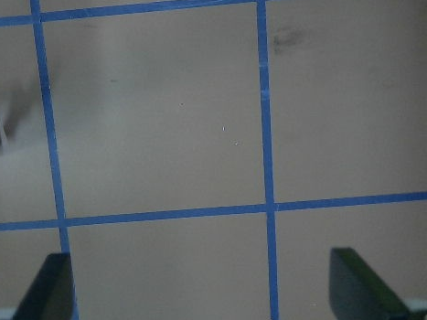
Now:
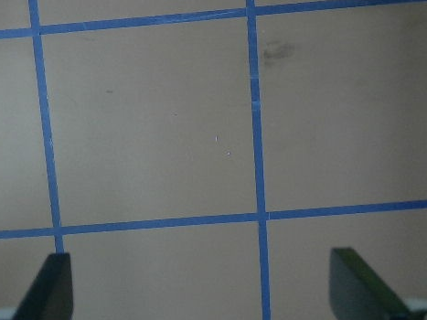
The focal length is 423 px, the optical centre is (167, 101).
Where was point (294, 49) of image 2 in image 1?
[306, 36]
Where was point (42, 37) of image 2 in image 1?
[43, 24]
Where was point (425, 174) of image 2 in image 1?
out of view
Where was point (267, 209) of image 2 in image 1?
[276, 200]
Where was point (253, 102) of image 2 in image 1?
[262, 91]
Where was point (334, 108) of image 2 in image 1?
[346, 97]
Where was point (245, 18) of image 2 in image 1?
[254, 3]
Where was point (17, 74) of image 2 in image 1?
[18, 63]
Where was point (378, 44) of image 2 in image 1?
[394, 30]
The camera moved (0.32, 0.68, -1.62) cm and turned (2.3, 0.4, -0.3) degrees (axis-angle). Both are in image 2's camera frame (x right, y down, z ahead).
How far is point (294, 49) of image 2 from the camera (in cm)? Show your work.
In image 1: (306, 36)
Lens distortion: small
Without the rotation = (306, 36) rotated by (-2.3, -0.4, 0.3) degrees = (302, 54)
Parallax in x = 302 - 294 = 8 px, too small to triangulate
Depth ≈ 47.7 cm
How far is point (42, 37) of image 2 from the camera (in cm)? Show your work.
In image 1: (43, 24)
Lens distortion: small
Without the rotation = (43, 24) rotated by (-2.3, -0.4, 0.3) degrees = (41, 41)
Parallax in y = 41 - 37 = 4 px, too small to triangulate
Depth ≈ 48.1 cm
